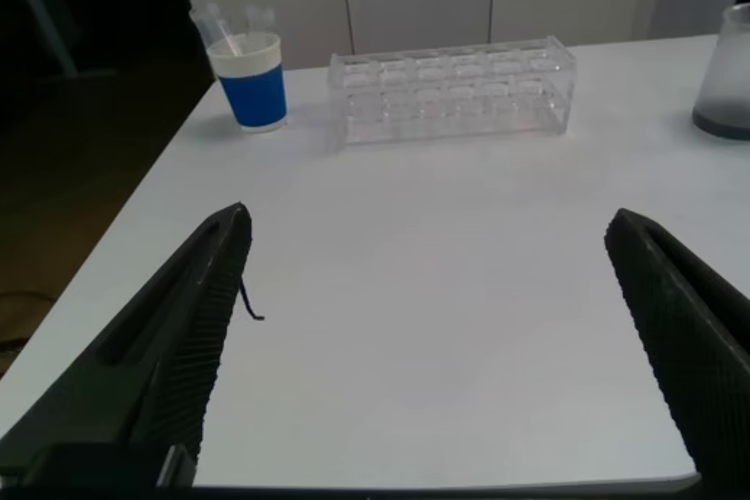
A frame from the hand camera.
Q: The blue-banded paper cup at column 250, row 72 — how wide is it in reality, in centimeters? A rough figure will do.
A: about 6 centimeters
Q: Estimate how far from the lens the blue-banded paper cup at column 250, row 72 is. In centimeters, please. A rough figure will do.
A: about 49 centimeters
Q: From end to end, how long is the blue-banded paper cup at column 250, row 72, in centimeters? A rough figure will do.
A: about 11 centimeters
